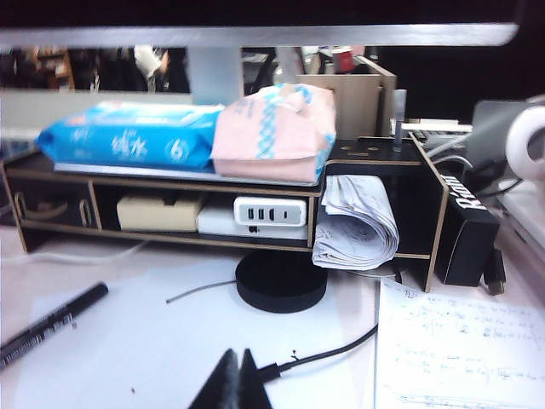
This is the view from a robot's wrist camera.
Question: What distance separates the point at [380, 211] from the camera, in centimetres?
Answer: 35.8 centimetres.

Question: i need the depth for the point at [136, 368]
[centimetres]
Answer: 31.5 centimetres.

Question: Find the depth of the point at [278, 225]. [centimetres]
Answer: 41.2 centimetres.

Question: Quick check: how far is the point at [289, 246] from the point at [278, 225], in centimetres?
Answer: 2.6 centimetres.

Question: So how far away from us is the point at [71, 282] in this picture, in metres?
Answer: 0.424 metres.

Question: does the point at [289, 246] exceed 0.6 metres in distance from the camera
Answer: Nope.

